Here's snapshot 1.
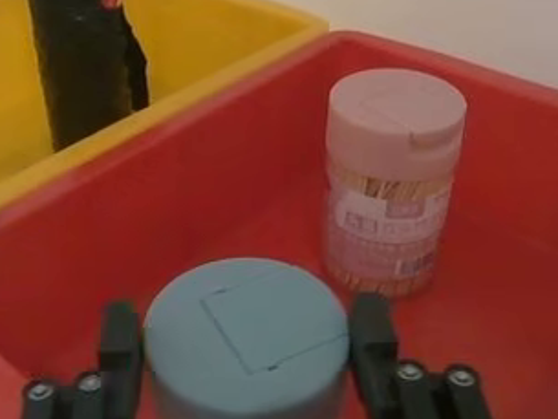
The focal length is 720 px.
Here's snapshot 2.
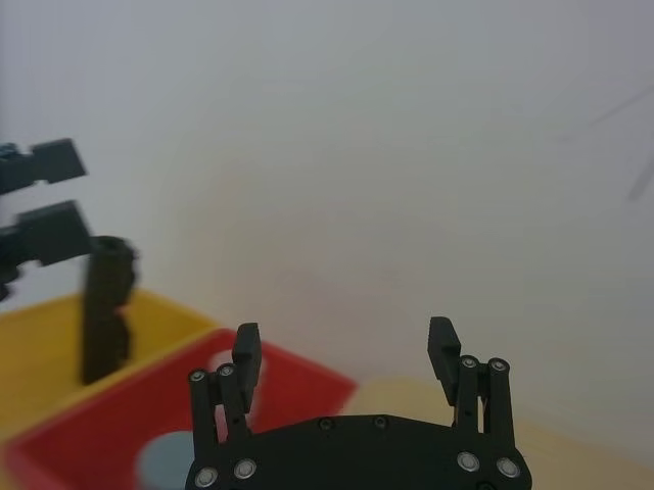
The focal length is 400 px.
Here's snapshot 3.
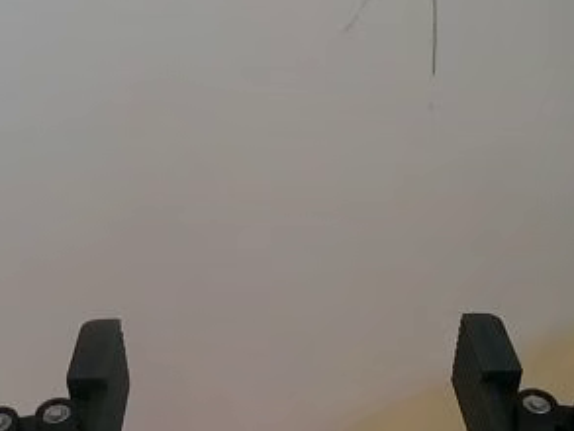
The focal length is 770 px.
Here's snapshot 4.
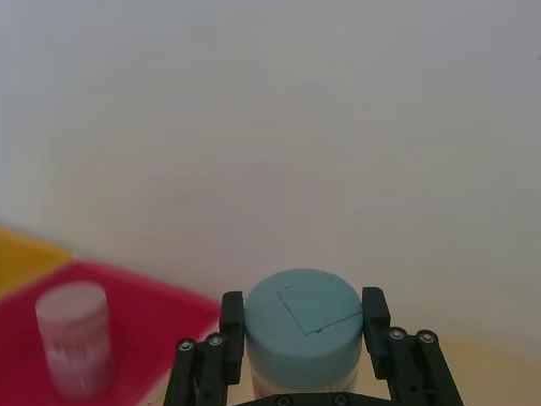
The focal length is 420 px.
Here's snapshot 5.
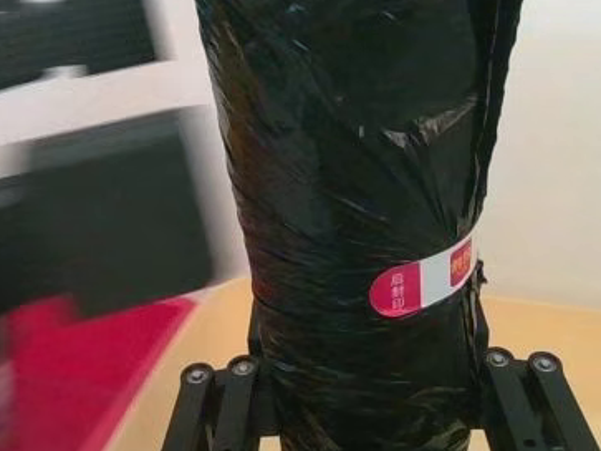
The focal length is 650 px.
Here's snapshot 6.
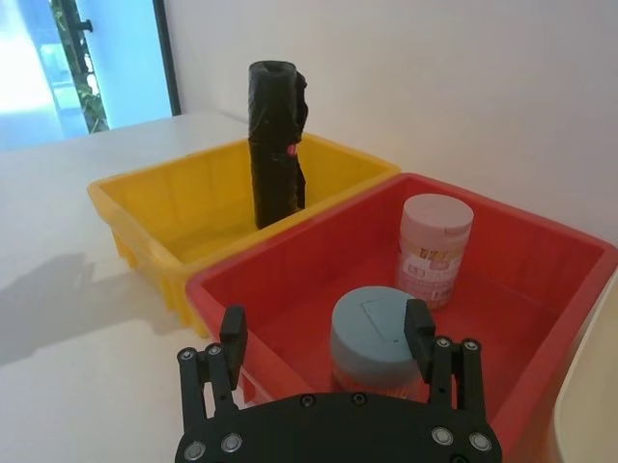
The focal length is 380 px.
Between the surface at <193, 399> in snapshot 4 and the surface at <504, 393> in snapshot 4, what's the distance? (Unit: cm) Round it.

28

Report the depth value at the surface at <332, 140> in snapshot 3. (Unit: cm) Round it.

55

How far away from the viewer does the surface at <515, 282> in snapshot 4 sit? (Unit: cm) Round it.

33

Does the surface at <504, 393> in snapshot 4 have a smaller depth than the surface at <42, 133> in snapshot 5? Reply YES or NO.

YES

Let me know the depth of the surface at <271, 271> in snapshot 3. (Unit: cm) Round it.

53

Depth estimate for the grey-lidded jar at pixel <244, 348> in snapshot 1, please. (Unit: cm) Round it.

16

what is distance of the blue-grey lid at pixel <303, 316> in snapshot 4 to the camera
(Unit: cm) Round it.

16

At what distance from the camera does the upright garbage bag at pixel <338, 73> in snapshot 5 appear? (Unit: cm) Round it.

9

